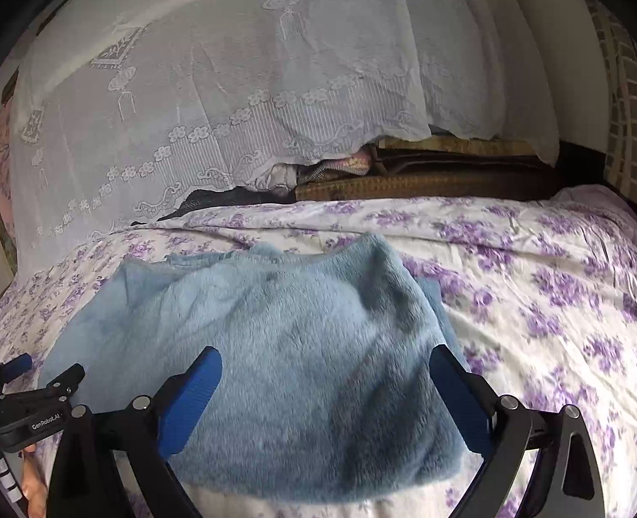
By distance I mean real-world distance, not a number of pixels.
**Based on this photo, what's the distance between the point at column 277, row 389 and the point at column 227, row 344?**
4.5cm

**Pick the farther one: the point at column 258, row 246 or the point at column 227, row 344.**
the point at column 258, row 246

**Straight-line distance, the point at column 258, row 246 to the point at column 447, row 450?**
24.0cm

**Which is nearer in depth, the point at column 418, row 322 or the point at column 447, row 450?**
the point at column 447, row 450

